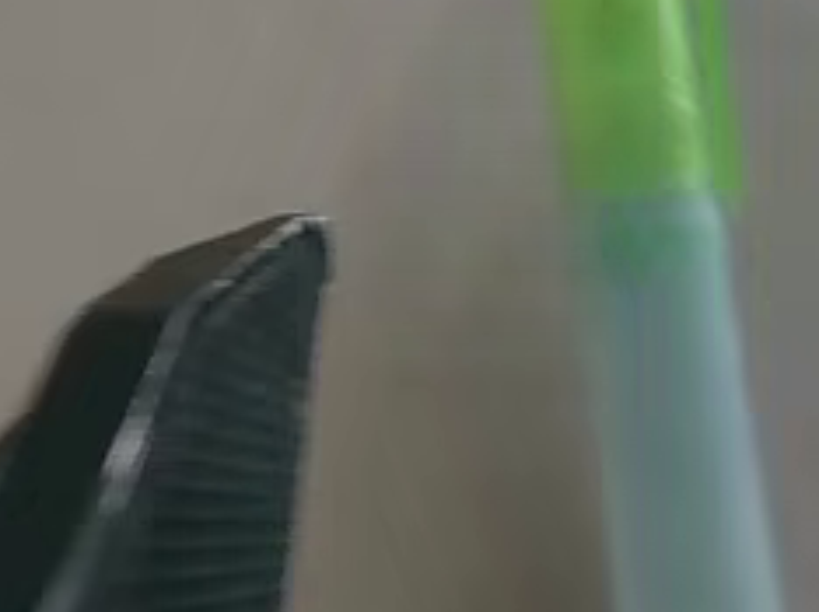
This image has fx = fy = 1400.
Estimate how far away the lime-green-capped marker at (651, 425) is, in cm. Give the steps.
Physical span: about 1.2 cm
Edge pixels: (596, 432), (749, 413)
Span in the image = sqrt((749 - 596)^2 + (432 - 413)^2) = 154 px
Depth = focal length * physical span / span in the image = 1400 * 1.2 / 154 = 10.9 cm
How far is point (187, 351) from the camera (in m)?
0.08
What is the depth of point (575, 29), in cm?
12.1
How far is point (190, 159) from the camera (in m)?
0.14
